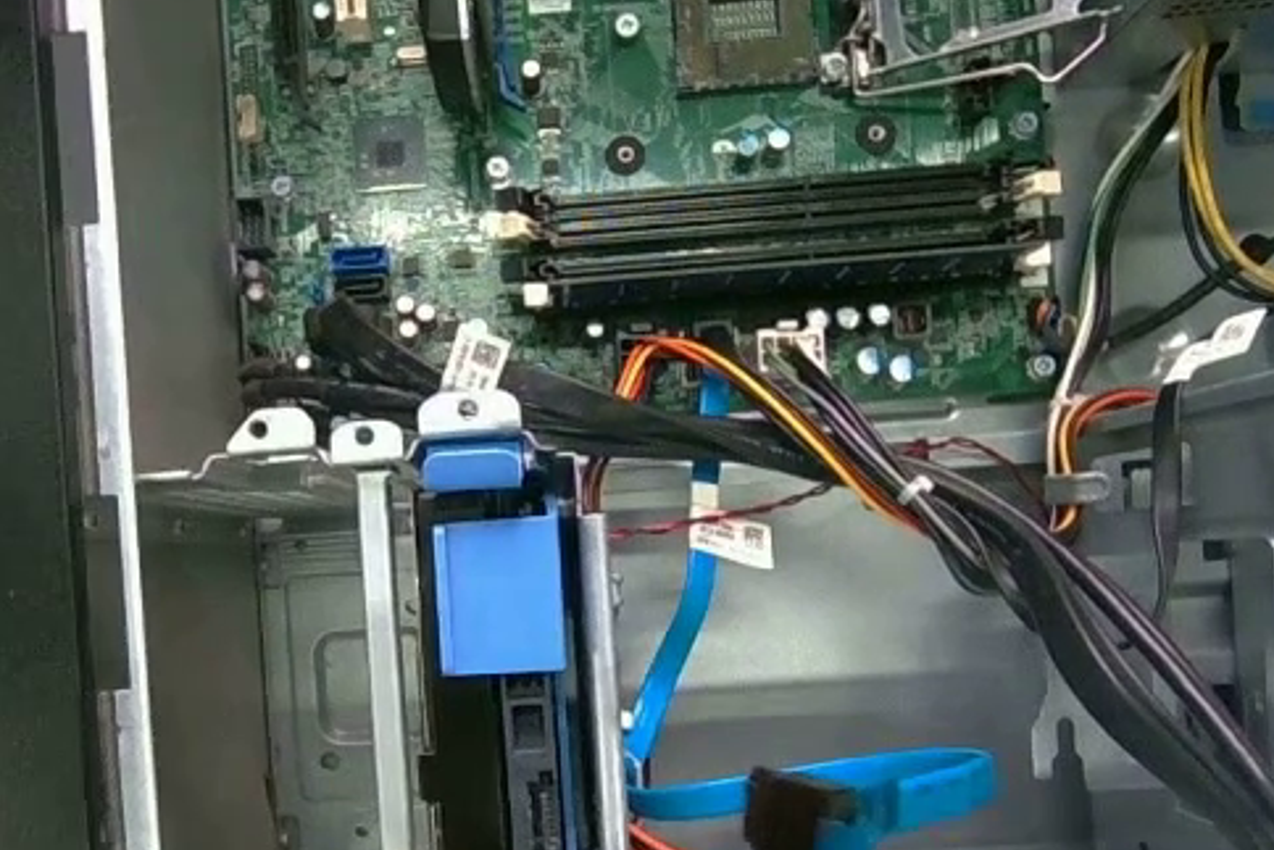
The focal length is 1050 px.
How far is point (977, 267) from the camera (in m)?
0.298
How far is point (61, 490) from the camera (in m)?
0.165
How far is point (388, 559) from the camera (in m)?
0.181
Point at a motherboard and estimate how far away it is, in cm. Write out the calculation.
Position in the image: (583, 132)
Edge pixels: (235, 157), (1046, 157)
Span in the image = 1046 − 235 = 811 px
Actual span ≈ 24.3 cm
Distance from the camera = focal length × actual span ÷ span in the image = 1050 × 24.3 ÷ 811 = 31.5 cm
